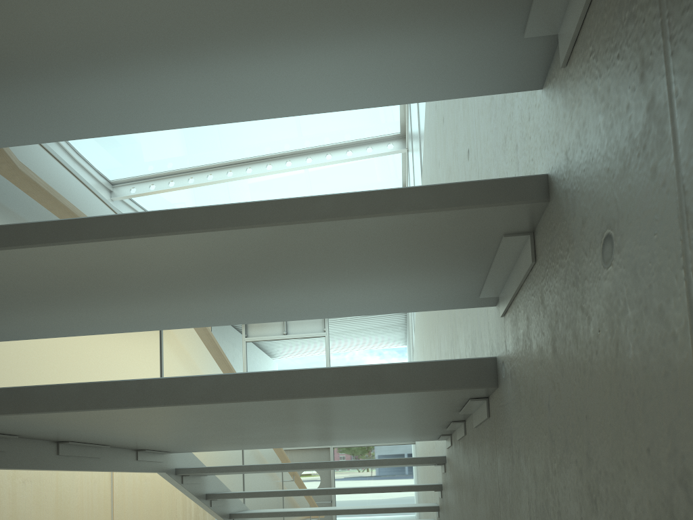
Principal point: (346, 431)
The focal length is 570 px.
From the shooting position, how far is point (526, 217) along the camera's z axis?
82 cm

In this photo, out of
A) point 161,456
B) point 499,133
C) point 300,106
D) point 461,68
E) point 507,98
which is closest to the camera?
point 461,68

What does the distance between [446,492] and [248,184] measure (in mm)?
7714

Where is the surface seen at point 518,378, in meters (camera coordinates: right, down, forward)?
(0.31, -0.10, 1.05)

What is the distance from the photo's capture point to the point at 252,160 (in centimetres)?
850

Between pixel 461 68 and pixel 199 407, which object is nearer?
pixel 461 68

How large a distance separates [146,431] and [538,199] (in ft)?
4.94

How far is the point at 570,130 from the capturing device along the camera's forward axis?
2.21 ft

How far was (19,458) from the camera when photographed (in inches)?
76.7

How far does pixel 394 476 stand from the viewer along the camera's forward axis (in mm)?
13033

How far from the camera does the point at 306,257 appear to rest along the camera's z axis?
94 centimetres

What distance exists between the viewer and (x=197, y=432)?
2022 millimetres

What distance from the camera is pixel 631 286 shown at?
0.52 m

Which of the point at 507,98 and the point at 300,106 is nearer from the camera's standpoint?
the point at 300,106

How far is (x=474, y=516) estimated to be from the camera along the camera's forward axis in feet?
6.19

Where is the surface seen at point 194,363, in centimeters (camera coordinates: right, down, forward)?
(-98, -44, 370)

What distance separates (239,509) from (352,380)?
3.31 meters

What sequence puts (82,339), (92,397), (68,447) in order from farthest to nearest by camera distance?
(82,339)
(68,447)
(92,397)

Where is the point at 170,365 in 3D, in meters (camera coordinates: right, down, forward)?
(-1.01, -0.38, 3.31)

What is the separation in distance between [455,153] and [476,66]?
1266 millimetres

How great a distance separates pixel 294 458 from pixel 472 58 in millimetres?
12750

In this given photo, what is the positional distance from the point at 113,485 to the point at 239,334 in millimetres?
5880

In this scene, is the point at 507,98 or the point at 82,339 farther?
the point at 82,339
